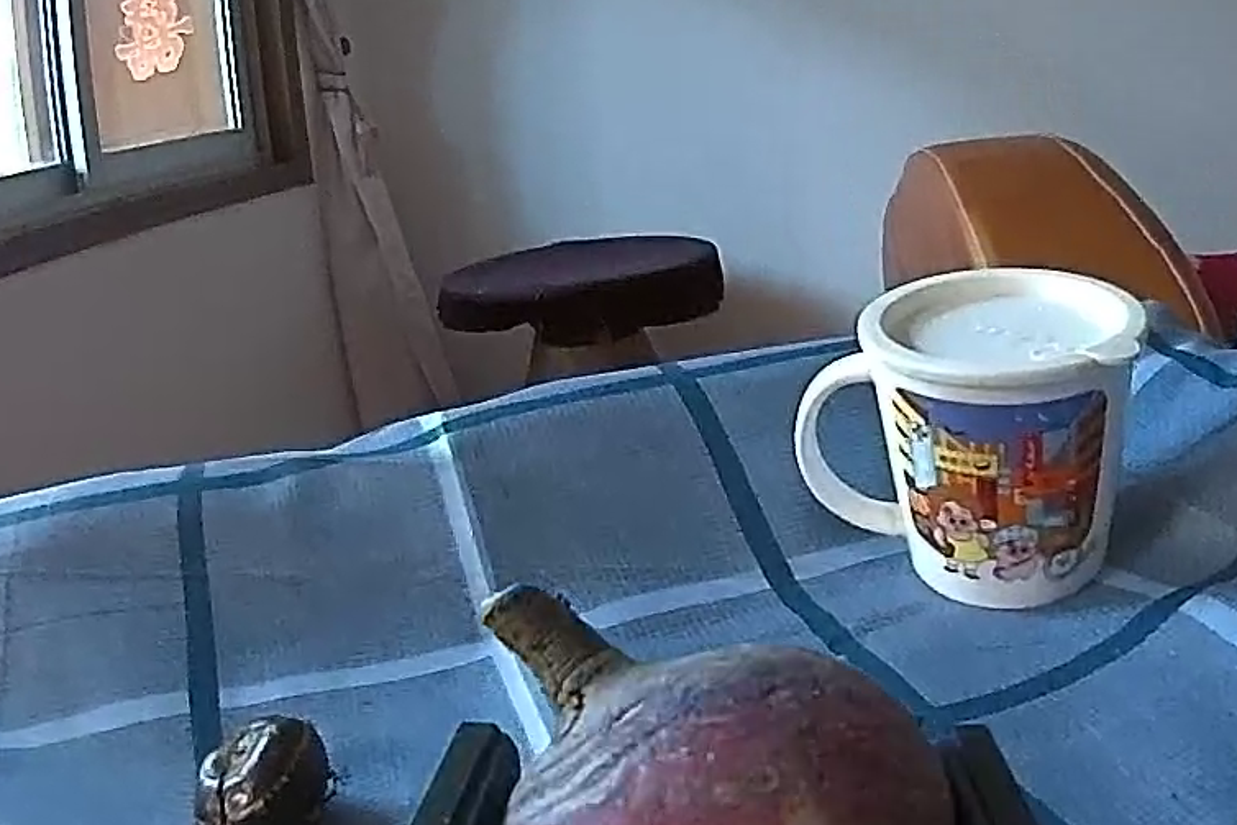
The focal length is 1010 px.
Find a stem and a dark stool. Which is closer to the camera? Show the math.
Stem: at (535, 625), depth ≈ 11.5 cm
Dark stool: at (589, 299), depth ≈ 200.4 cm
Comparison: 11.5 < 200.4
Closer to the camera: stem
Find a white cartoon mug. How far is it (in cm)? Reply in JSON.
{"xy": [999, 373], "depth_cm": 29.1}
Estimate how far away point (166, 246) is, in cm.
170.4
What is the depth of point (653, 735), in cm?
9.3
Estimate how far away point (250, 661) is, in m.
0.316
